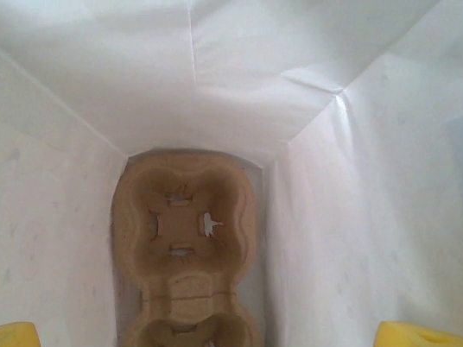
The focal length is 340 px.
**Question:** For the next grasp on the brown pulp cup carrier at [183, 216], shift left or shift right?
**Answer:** I'd say left.

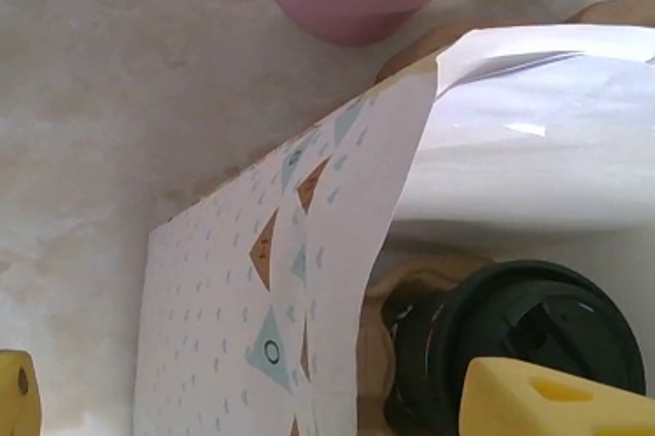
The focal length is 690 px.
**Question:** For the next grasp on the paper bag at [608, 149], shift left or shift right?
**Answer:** I'd say right.

